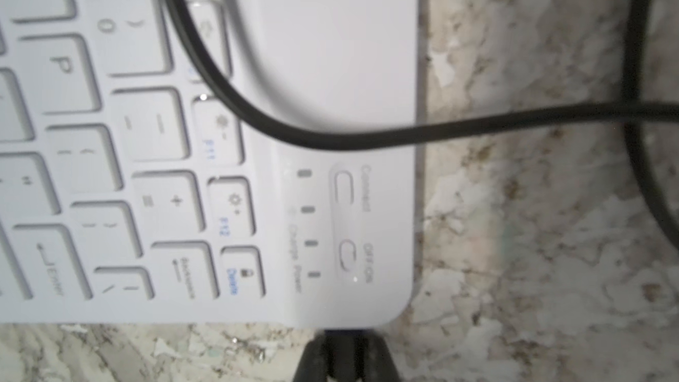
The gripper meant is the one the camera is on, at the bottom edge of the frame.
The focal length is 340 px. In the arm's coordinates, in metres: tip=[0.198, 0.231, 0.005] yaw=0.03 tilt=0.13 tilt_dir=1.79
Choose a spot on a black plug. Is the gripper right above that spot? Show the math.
Black plug: pixel (341, 357)
Where the gripper would land: (337, 361)
Offset right in the image ≈ 0.001 m
Offset up in the image ≈ 0.003 m
Image right, in the arm's axes = (cos(yaw), sin(yaw)) = (cos(0.03), sin(0.03)) = (1.000, 0.030)
Image up, in the arm's axes = (-sin(yaw), cos(yaw)) = (-0.030, 1.000)
Move = offset right × image right + offset up × image up = 0.001 × (1.000, 0.030) + 0.003 × (-0.030, 1.000) = (0.001, 0.003) m
Goal = tip + move = (0.198, 0.231) + (0.001, 0.003) = (0.199, 0.234) m
Length of the move = √(0.001² + 0.003²) = 0.003 m
Lined up (within 0.02 m)? 0.003 < 0.02, so yes
